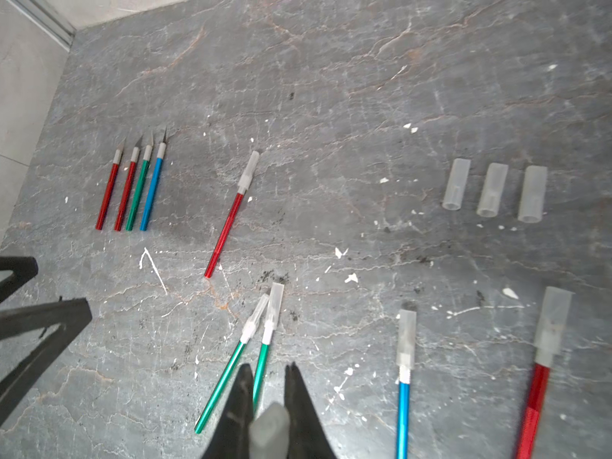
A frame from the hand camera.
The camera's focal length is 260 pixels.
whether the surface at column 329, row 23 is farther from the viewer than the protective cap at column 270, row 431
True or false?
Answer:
true
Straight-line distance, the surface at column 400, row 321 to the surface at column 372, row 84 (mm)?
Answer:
That's roughly 216 millimeters.
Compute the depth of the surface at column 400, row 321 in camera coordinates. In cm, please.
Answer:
I'd estimate 21.7 centimeters.
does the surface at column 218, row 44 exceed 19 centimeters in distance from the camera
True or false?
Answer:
true
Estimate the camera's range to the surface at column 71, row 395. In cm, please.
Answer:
Maybe 28.4 centimeters.
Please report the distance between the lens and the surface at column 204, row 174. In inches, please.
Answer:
Somewhere near 12.0 inches.
